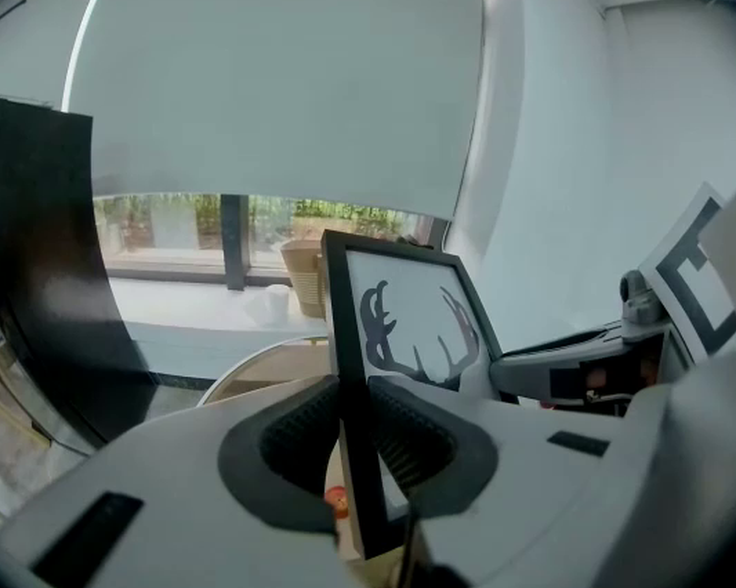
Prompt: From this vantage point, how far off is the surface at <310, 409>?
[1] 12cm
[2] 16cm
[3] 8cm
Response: 3

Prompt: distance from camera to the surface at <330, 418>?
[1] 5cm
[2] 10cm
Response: 2

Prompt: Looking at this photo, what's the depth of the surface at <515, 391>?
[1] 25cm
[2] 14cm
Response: 2

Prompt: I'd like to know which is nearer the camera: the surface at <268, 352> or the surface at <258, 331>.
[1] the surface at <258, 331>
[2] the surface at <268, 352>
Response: 2

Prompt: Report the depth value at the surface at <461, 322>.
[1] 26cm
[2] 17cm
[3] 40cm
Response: 2

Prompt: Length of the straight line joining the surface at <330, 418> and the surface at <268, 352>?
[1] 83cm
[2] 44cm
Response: 2

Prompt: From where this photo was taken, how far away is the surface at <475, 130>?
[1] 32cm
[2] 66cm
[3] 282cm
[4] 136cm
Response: 2

